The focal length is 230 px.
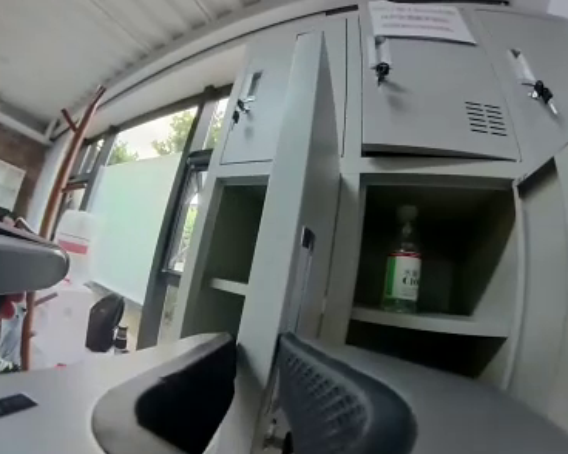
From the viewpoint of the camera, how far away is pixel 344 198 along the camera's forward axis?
0.37m

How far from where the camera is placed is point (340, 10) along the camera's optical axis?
1.14 metres

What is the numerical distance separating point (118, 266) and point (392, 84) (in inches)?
94.11

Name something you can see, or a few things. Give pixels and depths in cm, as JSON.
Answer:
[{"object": "open locker door", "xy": [290, 206], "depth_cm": 11.8}, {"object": "bottle", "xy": [403, 261], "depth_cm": 40.9}]

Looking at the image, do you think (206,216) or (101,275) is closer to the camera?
(206,216)

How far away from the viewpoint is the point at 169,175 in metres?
1.85

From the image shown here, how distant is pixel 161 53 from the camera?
64.36 inches

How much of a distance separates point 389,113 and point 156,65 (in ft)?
7.53

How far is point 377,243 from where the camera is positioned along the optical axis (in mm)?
520

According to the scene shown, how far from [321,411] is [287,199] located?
0.09 m

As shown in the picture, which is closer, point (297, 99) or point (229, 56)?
point (297, 99)

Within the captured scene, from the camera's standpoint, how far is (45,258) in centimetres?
10.5

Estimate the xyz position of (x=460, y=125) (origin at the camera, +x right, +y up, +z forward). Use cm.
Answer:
(28.4, 15.5, 31.2)

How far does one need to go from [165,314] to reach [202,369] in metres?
1.83

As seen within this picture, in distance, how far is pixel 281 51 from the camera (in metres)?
0.52

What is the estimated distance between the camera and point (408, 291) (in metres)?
0.40

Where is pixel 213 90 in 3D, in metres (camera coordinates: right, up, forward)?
(-0.601, 1.215, 1.823)

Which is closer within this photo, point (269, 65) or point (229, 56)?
point (269, 65)
